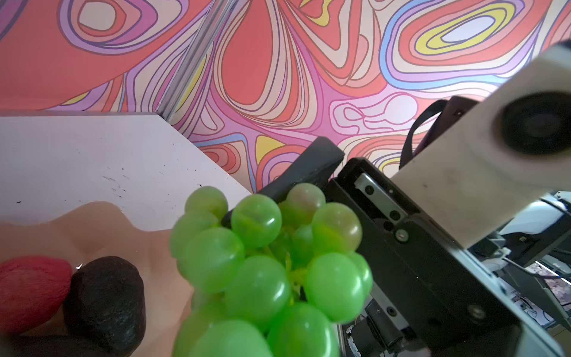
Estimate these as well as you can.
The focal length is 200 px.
**Compute the depth of the dark bumpy avocado @ (108, 300) in camera coordinates. Tell me briefly.**
Approximately 18.4 centimeters.

**Fingertips to the bowl @ (102, 222), what's the distance? Tell me briefly.**
Something like 25.6 centimeters.

**Which way is the dark bumpy avocado @ (108, 300) from the gripper, left or right? Tell me briefly.**
From what I can see, left.

